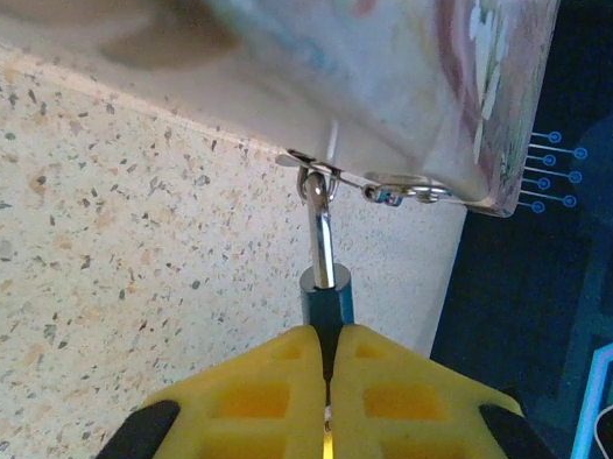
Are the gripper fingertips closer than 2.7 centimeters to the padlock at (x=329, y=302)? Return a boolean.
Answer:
True
